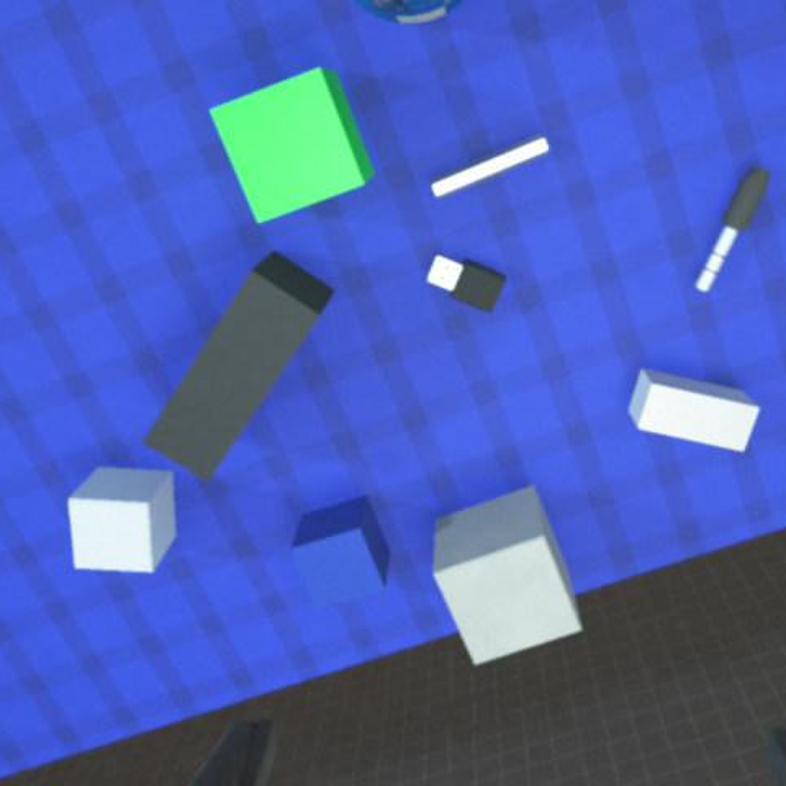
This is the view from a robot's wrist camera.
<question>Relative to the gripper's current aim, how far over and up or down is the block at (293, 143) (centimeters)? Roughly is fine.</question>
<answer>7 centimeters left, 6 centimeters up</answer>
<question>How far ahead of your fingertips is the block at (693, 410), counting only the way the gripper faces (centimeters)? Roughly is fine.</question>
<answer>roughly 26 centimeters</answer>
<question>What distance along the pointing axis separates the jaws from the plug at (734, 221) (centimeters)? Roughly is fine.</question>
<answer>roughly 28 centimeters</answer>
